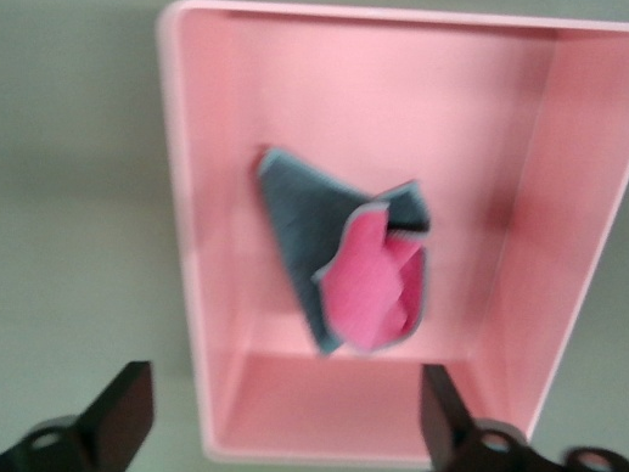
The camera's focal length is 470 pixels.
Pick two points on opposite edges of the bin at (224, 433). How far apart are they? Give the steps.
Actual size ≈ 24.5 cm
Opposite edges: (178, 228), (601, 249)
Size in the image = √((601 − 178)² + (249 − 228)²) = 424 px
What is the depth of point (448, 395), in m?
0.127
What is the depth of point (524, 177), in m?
0.355
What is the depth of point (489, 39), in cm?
31.1
